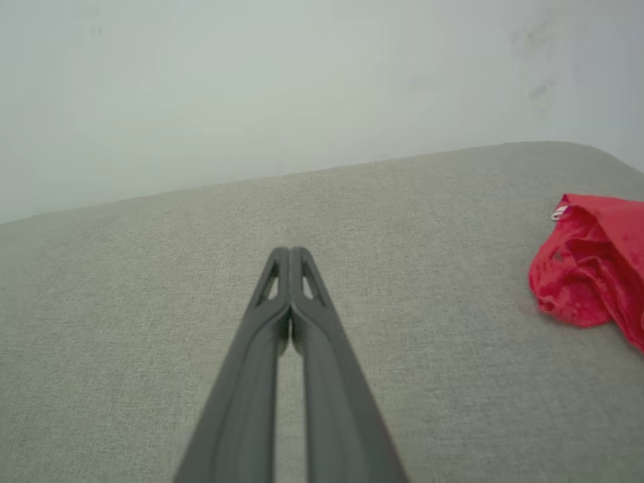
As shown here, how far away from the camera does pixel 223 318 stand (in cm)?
26.9

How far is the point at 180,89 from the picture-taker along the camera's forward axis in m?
0.586

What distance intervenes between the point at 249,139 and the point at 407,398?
22.19 inches

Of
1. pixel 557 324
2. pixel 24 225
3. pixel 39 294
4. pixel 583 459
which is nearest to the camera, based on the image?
pixel 583 459

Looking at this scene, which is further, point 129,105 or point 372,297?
point 129,105

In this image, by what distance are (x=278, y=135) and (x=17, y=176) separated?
0.637 m

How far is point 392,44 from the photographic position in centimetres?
55.5

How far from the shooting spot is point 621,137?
64.3 cm

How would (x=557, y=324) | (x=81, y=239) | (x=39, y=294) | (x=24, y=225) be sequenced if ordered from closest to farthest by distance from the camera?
(x=557, y=324) < (x=39, y=294) < (x=81, y=239) < (x=24, y=225)

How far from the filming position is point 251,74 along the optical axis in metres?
0.576

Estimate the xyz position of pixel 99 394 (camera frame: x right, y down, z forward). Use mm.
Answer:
(-168, 117, 229)

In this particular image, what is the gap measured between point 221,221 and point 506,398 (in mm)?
330

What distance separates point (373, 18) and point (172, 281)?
0.513 meters

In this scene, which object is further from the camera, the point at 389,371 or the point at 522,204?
the point at 522,204

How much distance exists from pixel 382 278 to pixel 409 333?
0.056m

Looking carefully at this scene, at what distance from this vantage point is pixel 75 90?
58.2 centimetres

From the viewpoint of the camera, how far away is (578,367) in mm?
214

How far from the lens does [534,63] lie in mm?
572

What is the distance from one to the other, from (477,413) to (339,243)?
0.180 m

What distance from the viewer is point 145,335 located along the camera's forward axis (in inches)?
10.44

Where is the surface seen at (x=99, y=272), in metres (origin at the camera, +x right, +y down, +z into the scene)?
(-0.253, 0.036, 0.346)

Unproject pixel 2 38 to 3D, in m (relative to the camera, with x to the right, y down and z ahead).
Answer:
(-0.600, -0.385, 0.526)

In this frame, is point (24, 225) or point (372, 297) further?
point (24, 225)
